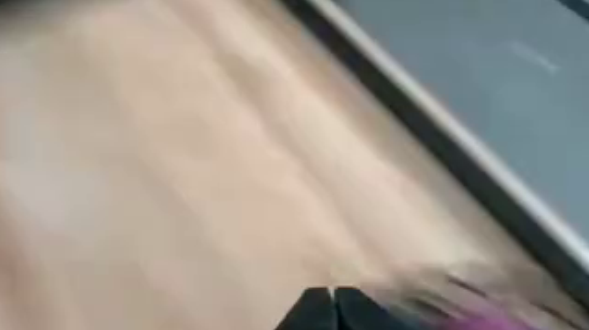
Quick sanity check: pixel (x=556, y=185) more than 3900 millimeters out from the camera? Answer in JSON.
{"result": false}

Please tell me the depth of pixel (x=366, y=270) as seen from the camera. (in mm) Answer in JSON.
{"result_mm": 432}

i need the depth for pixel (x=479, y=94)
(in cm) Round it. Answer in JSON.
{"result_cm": 178}

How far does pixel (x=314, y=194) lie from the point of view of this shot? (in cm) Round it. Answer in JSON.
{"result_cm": 47}

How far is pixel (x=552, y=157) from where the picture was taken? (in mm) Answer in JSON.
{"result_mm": 1647}

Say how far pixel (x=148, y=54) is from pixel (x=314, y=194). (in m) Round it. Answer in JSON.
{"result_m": 0.22}

